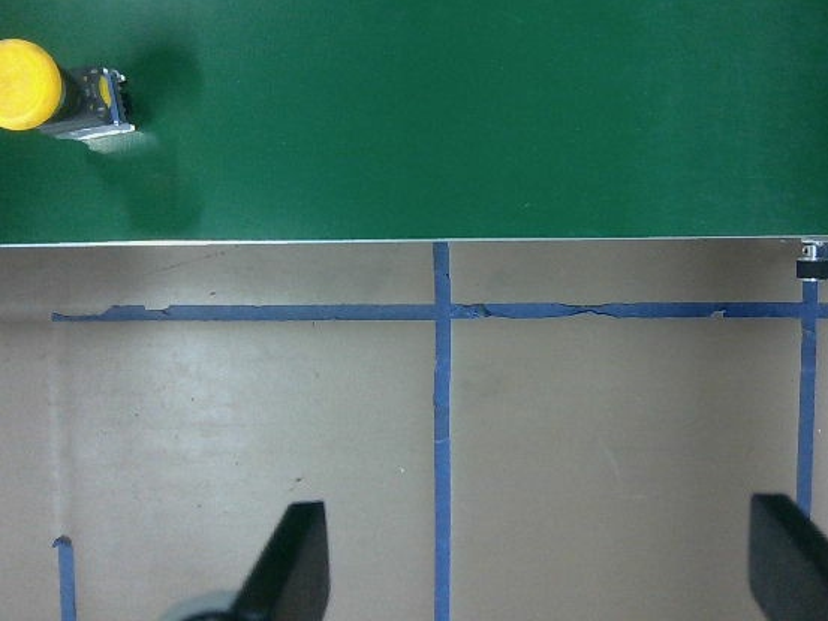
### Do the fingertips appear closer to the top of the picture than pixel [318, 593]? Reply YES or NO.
YES

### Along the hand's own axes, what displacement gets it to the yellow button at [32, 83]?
21.4 centimeters left, 12.5 centimeters up and 16.1 centimeters forward

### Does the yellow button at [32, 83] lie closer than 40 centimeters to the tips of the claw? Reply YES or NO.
YES

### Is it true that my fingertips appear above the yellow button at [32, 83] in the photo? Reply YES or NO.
NO

